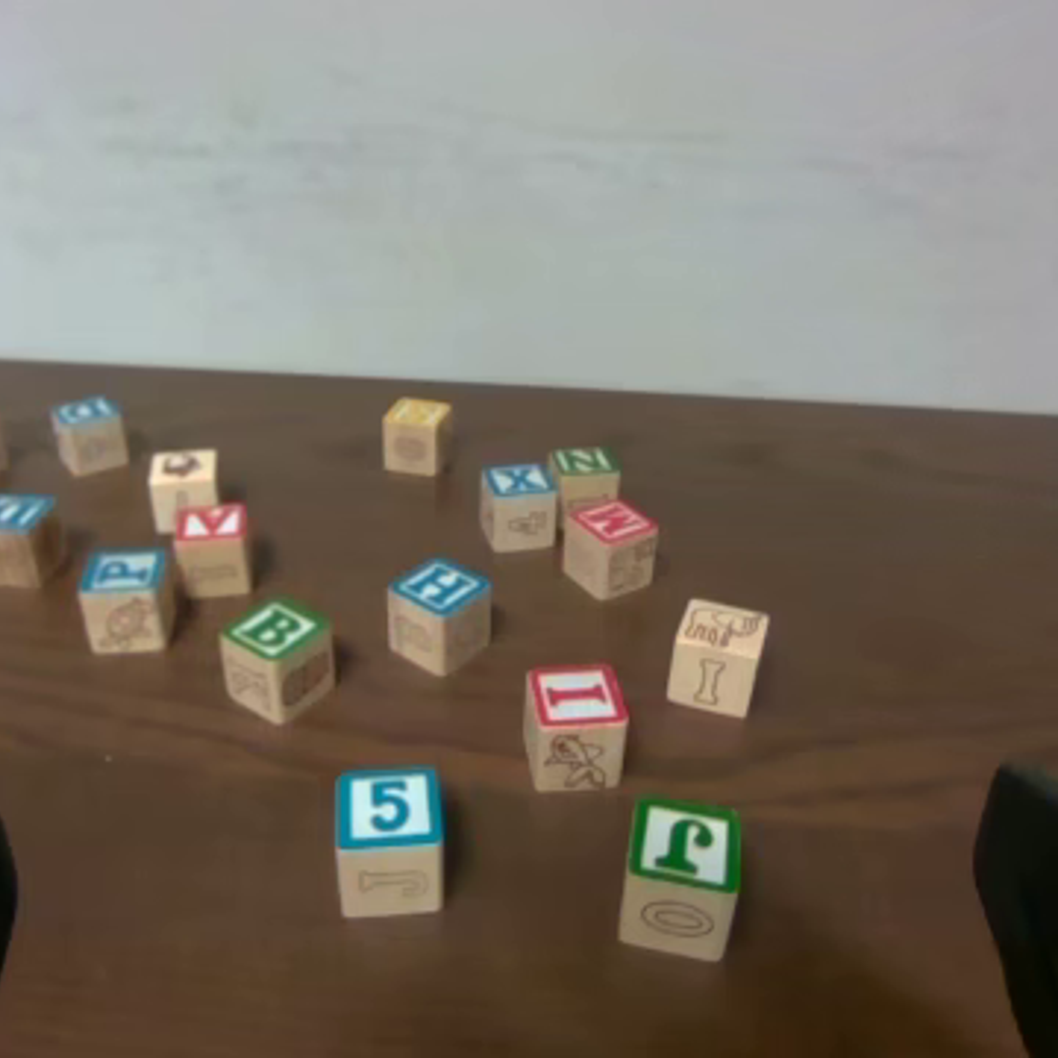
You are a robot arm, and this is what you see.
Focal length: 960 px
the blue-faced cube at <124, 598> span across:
3.3 centimetres
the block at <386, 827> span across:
2.9 centimetres
